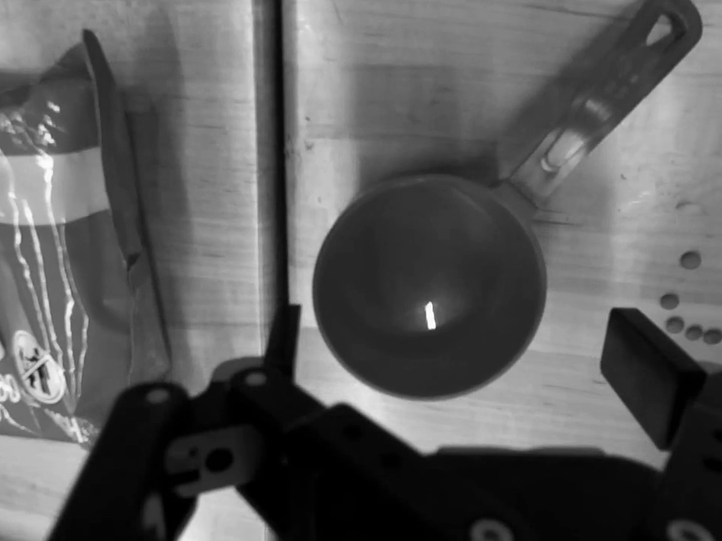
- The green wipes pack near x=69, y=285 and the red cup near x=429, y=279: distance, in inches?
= 5.0
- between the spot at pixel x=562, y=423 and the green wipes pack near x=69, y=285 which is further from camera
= spot at pixel x=562, y=423
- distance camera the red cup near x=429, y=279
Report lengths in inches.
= 7.7
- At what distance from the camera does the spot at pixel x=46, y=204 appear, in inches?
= 7.0
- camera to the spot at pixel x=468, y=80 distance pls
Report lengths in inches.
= 7.3
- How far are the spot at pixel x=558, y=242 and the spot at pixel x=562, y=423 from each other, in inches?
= 3.2
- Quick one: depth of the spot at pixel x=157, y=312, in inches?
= 9.2
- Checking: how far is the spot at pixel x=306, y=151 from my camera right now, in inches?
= 8.1
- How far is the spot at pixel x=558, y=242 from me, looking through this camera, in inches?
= 8.0
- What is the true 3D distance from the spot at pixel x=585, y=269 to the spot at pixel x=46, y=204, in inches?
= 7.4
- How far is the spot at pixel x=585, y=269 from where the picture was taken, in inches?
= 8.1
